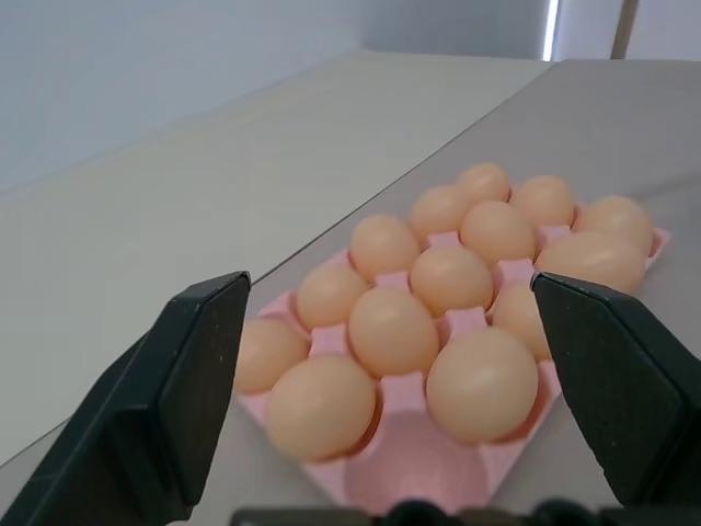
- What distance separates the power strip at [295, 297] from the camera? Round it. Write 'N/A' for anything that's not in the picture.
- N/A
- Where in the image do you see the pink moulded egg carton, and how far from the camera (in mm)? Write 'N/A' for anything that's not in the picture.
- [411, 478], 165 mm
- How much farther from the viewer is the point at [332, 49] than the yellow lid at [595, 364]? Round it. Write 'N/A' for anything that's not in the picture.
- N/A
